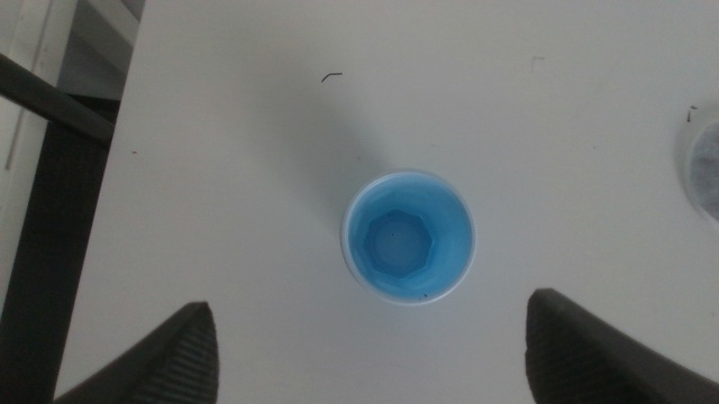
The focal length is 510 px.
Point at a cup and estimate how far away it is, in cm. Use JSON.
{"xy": [407, 237], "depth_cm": 34.8}
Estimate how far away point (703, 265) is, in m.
0.34
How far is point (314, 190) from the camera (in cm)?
35.5
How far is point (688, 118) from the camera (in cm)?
36.6
